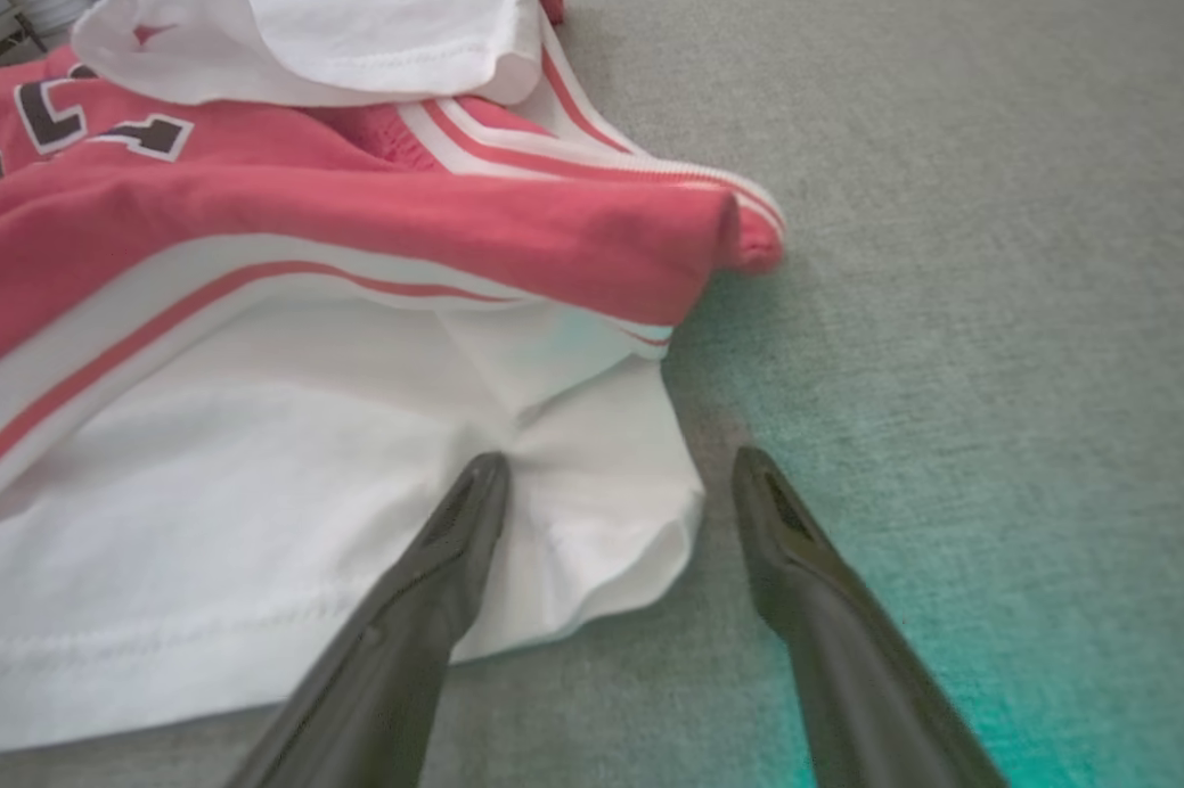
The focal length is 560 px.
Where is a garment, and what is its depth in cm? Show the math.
Pixel: (203, 34)
Edges: (73, 37), (539, 37)
Span in the image = 539 - 73 = 466 px
Physical span: about 11.9 cm
Distance from the camera = focal length * physical span / span in the image = 560 * 11.9 / 466 = 14.3 cm
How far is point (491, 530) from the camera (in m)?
0.092
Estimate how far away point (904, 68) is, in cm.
15.8
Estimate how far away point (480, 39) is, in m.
0.144
